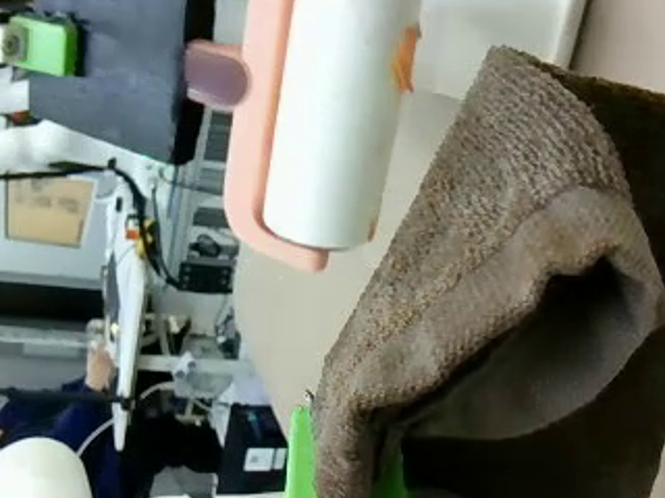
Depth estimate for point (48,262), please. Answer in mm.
~5422 mm.
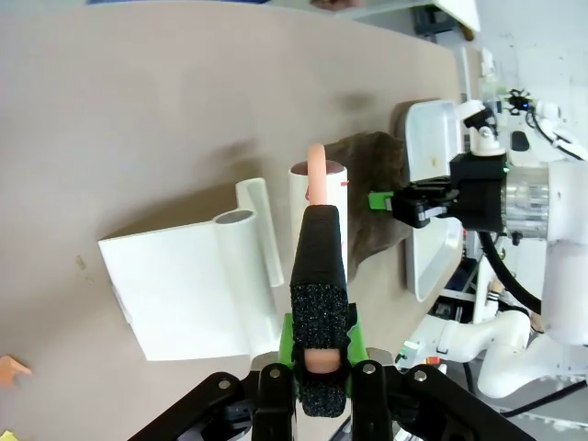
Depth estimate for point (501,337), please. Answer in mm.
~742 mm.
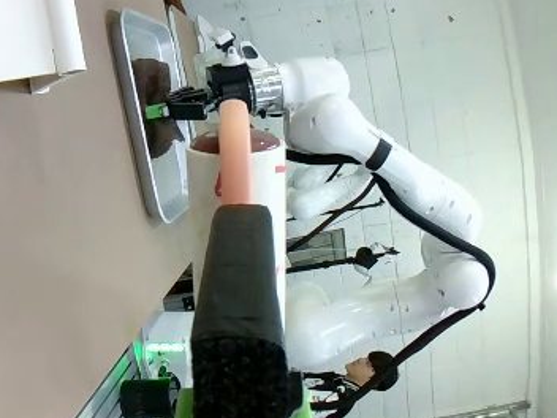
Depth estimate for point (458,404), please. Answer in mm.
~4216 mm.
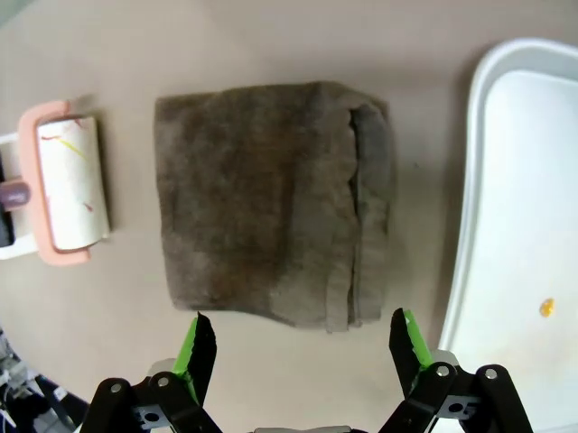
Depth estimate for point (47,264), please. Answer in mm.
~332 mm.
